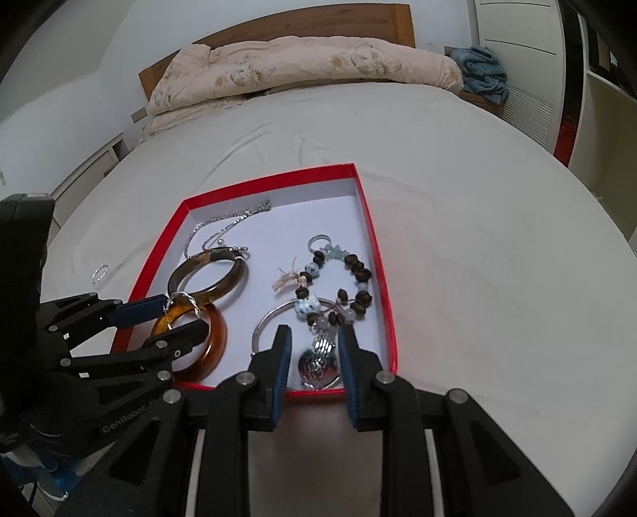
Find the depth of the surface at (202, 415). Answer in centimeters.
6.2
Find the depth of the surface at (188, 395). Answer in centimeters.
6.9
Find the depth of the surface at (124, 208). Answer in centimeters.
40.4
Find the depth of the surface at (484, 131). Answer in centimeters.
38.0
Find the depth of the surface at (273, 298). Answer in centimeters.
18.4
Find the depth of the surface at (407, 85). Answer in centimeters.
76.0
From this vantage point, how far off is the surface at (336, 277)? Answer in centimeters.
18.4
